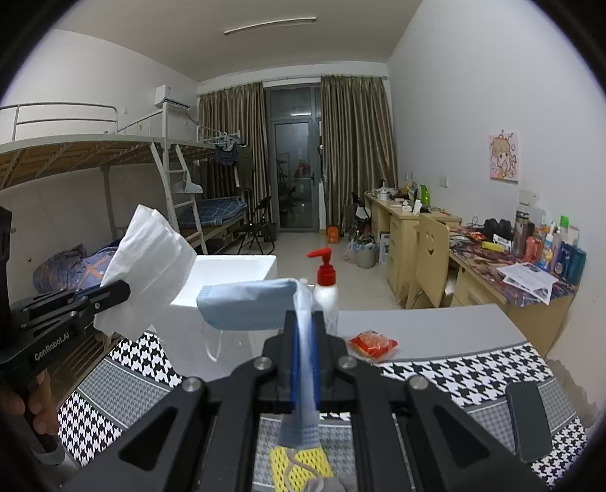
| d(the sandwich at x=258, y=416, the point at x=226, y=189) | Not in view. |
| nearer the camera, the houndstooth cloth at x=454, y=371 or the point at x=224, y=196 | The houndstooth cloth at x=454, y=371. |
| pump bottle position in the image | x=326, y=287 |
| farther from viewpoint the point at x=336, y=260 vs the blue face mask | The point at x=336, y=260. |
